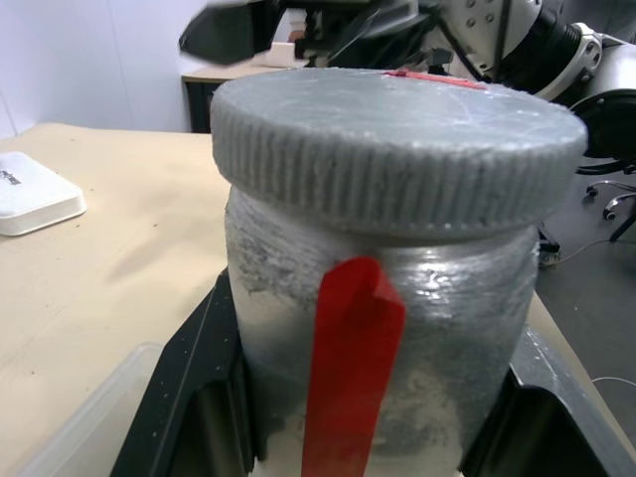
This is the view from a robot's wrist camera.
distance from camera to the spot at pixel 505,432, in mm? 63 mm
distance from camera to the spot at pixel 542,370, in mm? 62 mm
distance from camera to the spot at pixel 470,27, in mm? 249 mm
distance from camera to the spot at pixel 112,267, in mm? 313 mm
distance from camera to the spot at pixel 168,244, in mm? 344 mm
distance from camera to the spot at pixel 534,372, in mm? 62 mm
